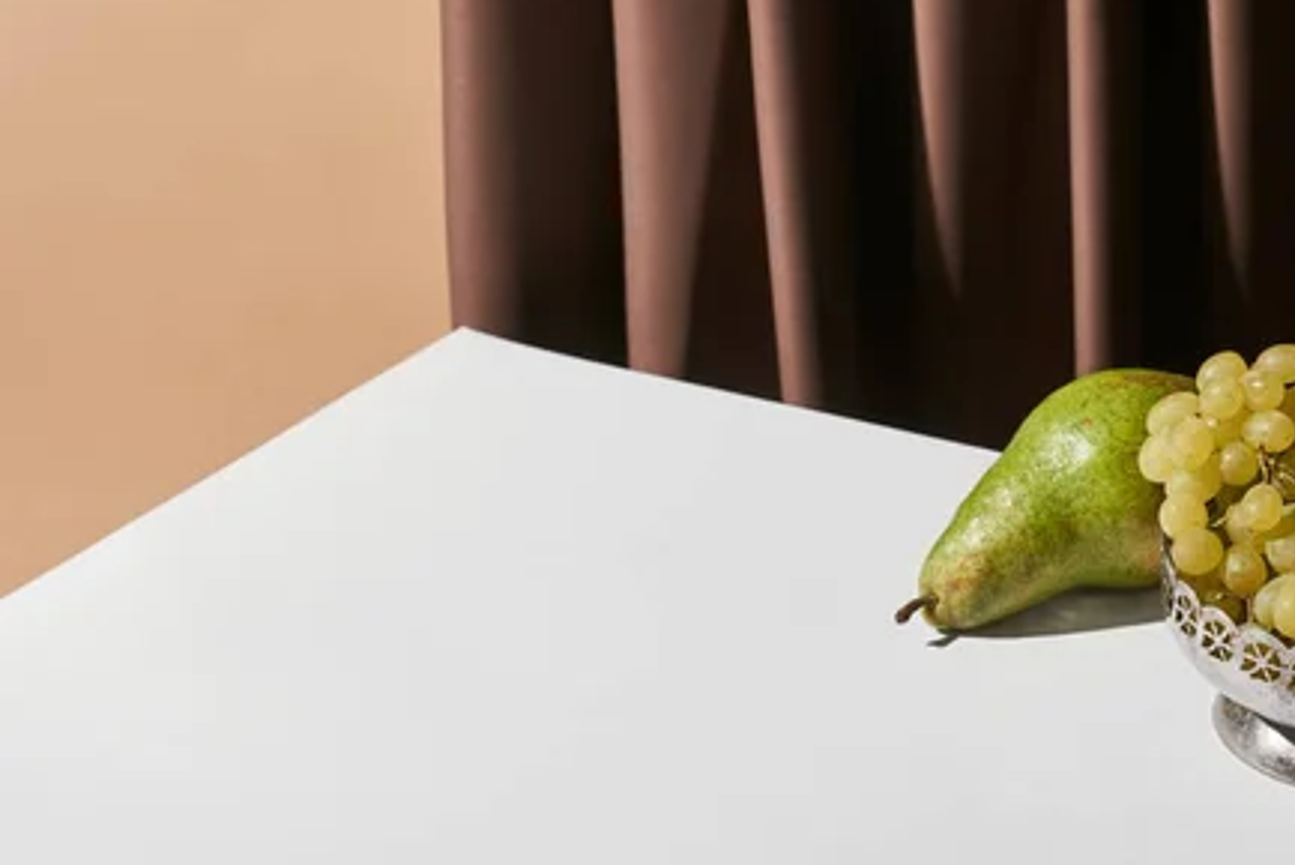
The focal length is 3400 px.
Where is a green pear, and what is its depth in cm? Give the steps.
Location: (1054, 507)
Opposite edges: (940, 627), (1176, 375)
Size in the image = √((1176 − 940)² + (627 − 375)²) = 345 px
Actual size ≈ 11.7 cm
Distance from the camera = focal length × actual size / size in the image = 3400 × 11.7 / 345 = 115.3 cm
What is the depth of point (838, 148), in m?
1.455
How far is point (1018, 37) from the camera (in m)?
1.421
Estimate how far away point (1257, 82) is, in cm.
135.5
